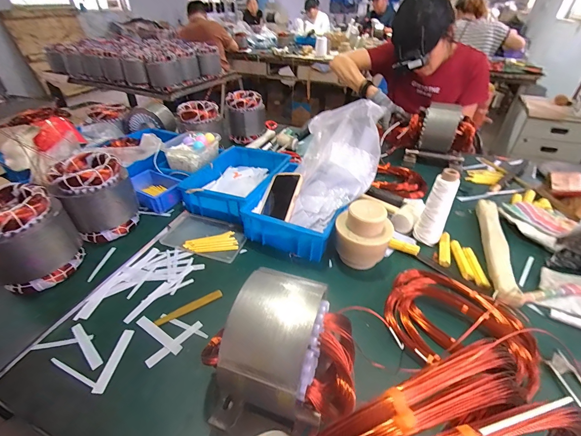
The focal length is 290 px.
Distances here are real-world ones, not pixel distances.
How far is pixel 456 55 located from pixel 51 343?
1398mm

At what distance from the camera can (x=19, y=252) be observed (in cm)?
50.2

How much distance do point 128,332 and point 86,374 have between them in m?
0.076

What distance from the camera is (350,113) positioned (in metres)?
0.597

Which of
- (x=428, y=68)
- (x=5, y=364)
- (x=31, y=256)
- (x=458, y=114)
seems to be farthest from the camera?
(x=428, y=68)

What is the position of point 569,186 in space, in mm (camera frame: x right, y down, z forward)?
(767, -85, 809)

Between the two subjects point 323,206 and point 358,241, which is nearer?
point 358,241

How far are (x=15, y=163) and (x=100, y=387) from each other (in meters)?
0.690

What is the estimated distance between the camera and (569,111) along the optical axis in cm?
196.4

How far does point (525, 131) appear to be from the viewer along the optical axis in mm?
2152

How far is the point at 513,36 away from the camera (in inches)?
83.32

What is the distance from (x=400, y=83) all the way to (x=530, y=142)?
5.415 feet

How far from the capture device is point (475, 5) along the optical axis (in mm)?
2127

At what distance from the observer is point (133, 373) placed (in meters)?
0.428

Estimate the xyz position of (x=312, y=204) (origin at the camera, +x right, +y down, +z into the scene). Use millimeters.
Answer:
(49, -31, 656)

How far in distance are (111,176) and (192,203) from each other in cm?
20.3

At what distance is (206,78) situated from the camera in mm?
1737

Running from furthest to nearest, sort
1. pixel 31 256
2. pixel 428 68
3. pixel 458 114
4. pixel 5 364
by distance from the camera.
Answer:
pixel 428 68 > pixel 458 114 > pixel 31 256 > pixel 5 364

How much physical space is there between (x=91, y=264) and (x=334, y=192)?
0.541 m

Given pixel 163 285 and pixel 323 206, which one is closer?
pixel 163 285

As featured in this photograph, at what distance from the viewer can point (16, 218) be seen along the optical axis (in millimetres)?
457

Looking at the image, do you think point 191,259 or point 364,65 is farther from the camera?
point 364,65

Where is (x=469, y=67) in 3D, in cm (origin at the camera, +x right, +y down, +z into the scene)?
(64.0, -53.6, 105.3)
